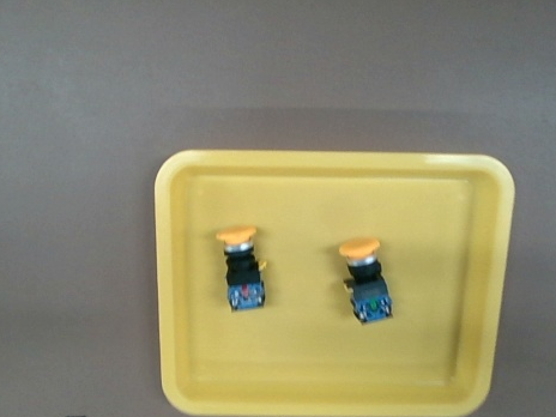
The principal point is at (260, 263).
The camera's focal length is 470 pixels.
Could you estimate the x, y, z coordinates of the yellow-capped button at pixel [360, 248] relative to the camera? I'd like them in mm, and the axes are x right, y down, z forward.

93, -14, 434

